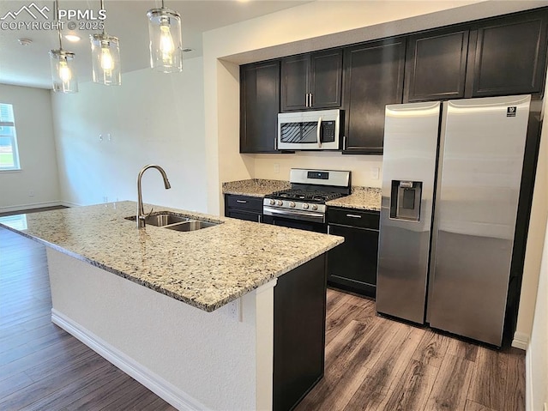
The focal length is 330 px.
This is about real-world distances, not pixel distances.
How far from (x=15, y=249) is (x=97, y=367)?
343 centimetres

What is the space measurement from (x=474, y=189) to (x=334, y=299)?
5.07ft

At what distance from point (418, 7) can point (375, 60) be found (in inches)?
24.5

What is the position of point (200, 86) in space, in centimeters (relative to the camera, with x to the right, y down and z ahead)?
(-106, -171, 473)

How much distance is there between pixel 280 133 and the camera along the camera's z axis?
3.68 m

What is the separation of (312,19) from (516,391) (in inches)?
121

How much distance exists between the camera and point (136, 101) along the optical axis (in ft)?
18.3

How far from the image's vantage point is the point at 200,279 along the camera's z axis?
1268mm

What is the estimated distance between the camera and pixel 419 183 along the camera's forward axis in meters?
2.48

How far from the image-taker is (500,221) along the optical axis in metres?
2.19

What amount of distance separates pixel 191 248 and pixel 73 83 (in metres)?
1.57

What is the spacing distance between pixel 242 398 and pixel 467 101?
225 centimetres

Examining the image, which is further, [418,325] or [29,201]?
[29,201]

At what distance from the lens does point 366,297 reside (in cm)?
315

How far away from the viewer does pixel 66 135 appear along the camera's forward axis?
7.18 meters

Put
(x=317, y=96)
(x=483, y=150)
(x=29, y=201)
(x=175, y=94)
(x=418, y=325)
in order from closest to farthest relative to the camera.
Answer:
1. (x=483, y=150)
2. (x=418, y=325)
3. (x=317, y=96)
4. (x=175, y=94)
5. (x=29, y=201)

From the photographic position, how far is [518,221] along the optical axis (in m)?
2.46

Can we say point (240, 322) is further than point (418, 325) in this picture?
No

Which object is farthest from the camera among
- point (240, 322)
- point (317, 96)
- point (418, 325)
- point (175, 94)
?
point (175, 94)

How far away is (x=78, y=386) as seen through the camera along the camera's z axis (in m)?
1.96

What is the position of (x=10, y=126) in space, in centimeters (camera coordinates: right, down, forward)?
(-545, -163, 680)

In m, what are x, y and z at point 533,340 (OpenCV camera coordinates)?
(1.60, 0.83, 2.04)

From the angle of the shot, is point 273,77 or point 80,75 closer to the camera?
point 273,77
